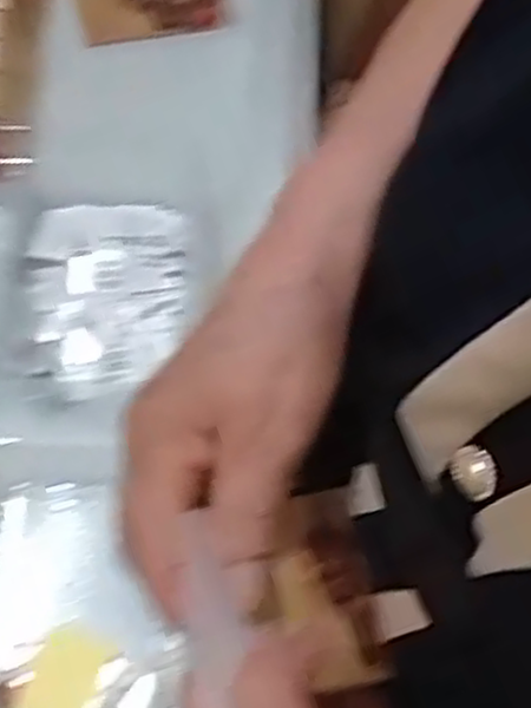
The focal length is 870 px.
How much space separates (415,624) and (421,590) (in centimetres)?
1.2

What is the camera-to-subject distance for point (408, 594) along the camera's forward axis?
0.335m

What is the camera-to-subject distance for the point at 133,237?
0.469m

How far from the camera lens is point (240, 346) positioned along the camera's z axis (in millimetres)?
283

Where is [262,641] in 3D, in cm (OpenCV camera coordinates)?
(-0.2, 9.2, 28.7)

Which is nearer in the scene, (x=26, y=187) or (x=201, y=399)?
(x=201, y=399)

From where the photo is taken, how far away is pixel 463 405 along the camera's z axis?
0.268 m

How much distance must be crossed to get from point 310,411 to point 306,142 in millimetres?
394

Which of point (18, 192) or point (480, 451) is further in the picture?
point (18, 192)

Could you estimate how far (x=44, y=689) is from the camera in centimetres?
37.7

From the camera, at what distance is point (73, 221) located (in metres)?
0.466

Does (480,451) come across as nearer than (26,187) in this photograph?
Yes

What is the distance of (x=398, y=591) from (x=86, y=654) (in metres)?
0.145

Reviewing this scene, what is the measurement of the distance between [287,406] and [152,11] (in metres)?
0.352

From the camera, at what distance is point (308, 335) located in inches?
11.21

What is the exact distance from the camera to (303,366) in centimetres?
28.2

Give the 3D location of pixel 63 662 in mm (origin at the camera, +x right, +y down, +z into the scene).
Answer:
(-90, 135, 385)

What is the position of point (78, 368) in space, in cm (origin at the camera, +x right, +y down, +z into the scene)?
(-9.5, 0.7, 43.6)

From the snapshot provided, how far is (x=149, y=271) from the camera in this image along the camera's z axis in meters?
0.464

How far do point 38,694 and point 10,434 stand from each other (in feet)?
0.397

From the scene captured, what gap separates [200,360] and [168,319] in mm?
175
